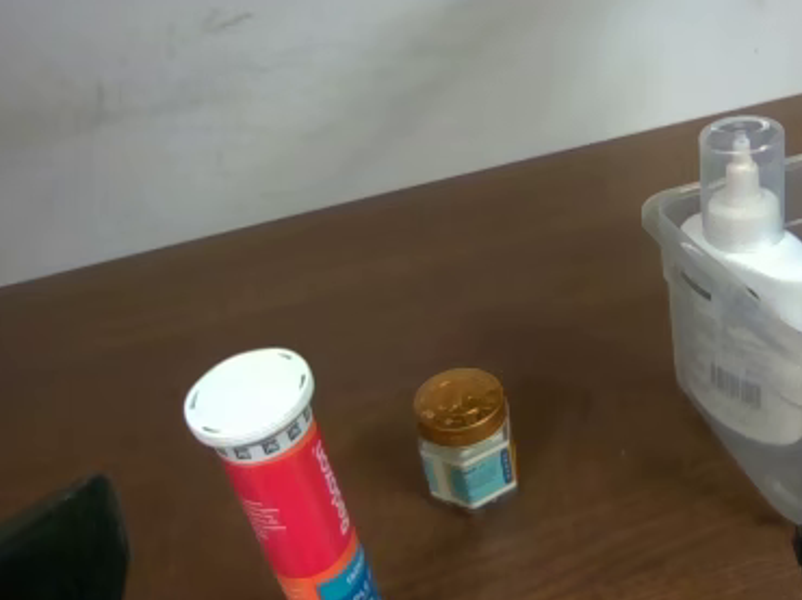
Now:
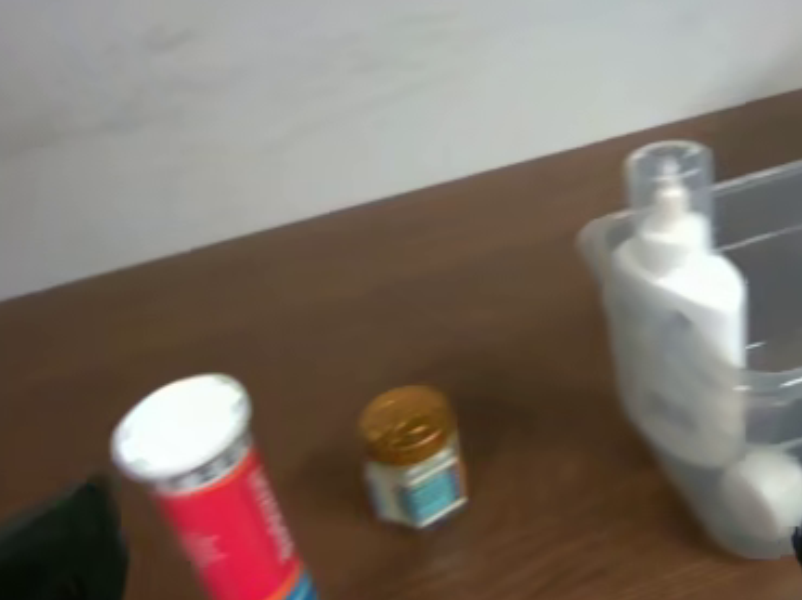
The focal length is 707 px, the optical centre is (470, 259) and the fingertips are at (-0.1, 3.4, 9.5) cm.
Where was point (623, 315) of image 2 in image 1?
[687, 288]
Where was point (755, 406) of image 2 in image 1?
out of view
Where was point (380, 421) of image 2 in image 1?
[433, 401]
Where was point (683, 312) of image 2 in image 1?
[751, 287]
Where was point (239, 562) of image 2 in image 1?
[299, 533]
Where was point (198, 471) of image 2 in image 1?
[262, 442]
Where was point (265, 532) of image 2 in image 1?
[327, 504]
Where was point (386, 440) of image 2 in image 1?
[439, 421]
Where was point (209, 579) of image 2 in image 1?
[270, 549]
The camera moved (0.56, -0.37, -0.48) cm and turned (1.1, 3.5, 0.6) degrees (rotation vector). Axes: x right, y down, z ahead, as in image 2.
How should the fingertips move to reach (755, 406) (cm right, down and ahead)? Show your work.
Match in image 1: out of view, so can't triangulate
Depth by eye ≈ 23.4 cm
Right of the camera = (x - centre x) × depth / focal length = (755 - 470) × 23.4 / 707 = 9.4 cm
Down from the camera = (y - centre y) × depth / focal length = (406 - 259) × 23.4 / 707 = 4.9 cm
Offset = (right, down, depth) - fingertips = (9.4, 4.9, 23.4) - (-0.1, 3.4, 9.5) = (9.5, 1.5, 13.9) cm
Between the fingers? no
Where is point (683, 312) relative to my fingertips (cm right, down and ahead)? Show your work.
Match in image 1: (751, 287)
Lens distortion: small
Corrected for the turn = (751, 287) rotated by (-1.1, -3.5, -0.6) degrees = (703, 297)
Parallax in x = 703 - 683 = 20 px
Pixels from centre = 703 - 470 = 233 px
Depth = (focal length × move right - pixels from centre × move ahead) / parallax = (707 × 0.56 - 233 × (-0.48)) / 20 = (395.92 - (-111.84)) / 20 = 507.76 / 20 = 25.4 cm
Right of the camera = (x - centre x) × depth / focal length = (683 - 470) × 25.4 / 707 = 7.7 cm
Down from the camera = (y - centre y) × depth / focal length = (312 - 259) × 25.4 / 707 = 1.9 cm
Offset = (right, down, depth) - fingertips = (7.7, 1.9, 25.4) - (-0.1, 3.4, 9.5) = (7.8, -1.5, 15.9) cm
Between the fingers? no
